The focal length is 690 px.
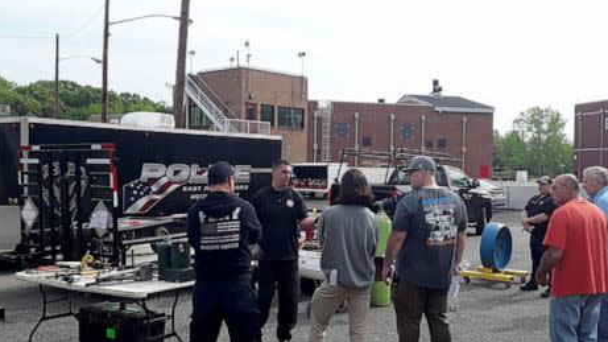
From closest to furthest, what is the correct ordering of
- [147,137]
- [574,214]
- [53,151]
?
1. [574,214]
2. [53,151]
3. [147,137]

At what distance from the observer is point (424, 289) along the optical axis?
18.2ft

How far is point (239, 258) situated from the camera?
5088 mm

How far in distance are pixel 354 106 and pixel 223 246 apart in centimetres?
5315

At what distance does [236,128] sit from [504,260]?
100 ft

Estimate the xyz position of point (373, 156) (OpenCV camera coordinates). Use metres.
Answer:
(2.04, -0.42, 20.02)

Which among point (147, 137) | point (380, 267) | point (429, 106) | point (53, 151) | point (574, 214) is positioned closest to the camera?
point (574, 214)

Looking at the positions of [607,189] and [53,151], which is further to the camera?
[53,151]

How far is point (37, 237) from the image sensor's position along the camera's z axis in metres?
11.3

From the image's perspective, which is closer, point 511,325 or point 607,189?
point 607,189

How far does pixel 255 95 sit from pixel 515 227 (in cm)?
2573

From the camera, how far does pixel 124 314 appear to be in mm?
6417

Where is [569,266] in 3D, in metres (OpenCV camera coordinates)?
(2.11, 0.76, 5.39)

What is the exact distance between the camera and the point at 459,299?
9743 mm

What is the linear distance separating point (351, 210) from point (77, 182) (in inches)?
228

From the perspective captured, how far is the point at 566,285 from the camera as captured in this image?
212 inches

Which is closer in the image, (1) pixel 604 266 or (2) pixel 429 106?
(1) pixel 604 266

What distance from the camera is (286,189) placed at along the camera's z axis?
677cm

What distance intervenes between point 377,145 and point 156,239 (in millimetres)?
48263

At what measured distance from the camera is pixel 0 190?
11750mm

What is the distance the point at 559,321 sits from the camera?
5445 millimetres

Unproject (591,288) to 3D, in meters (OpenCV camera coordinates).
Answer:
(2.27, 0.93, 5.33)

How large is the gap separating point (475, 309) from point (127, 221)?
20.8 feet
